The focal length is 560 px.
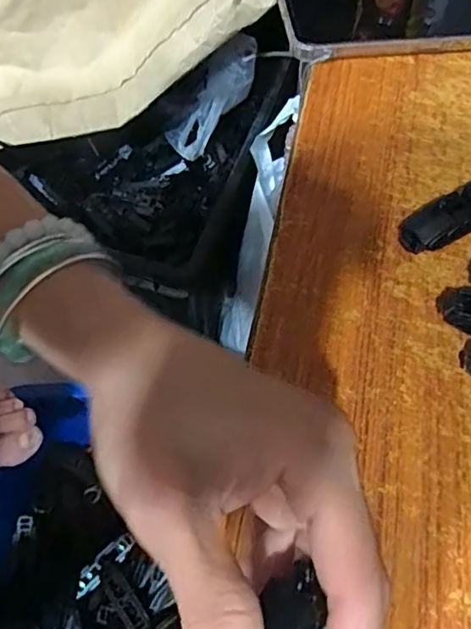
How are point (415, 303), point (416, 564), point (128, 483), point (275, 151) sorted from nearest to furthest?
point (128, 483), point (416, 564), point (415, 303), point (275, 151)

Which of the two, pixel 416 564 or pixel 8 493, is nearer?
pixel 416 564

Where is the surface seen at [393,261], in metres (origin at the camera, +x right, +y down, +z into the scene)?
(0.081, -0.028, 0.278)

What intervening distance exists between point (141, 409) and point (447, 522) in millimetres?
138

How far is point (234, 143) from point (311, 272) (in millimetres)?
555

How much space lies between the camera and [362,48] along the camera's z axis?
0.348 metres

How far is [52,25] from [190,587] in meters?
0.725

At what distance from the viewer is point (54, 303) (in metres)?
0.197

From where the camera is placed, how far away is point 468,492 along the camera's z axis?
0.226 m

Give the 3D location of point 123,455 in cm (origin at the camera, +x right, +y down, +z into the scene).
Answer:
(-2.9, 3.6, 15.1)

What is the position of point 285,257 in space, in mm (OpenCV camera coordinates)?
(26, -30, 280)

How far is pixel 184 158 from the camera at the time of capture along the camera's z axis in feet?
2.441

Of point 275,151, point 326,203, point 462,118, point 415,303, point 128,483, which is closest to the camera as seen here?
point 128,483

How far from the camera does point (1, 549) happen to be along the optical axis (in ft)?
1.932

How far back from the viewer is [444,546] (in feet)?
0.711

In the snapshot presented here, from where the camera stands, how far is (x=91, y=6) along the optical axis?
70.7 centimetres

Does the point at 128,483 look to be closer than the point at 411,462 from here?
Yes

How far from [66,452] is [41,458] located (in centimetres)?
2.5

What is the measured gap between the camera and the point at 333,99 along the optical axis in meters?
0.334

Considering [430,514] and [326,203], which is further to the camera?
[326,203]

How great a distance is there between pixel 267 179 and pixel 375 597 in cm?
62.1

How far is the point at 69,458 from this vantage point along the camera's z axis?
0.635 metres

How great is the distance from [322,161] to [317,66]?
0.273 ft
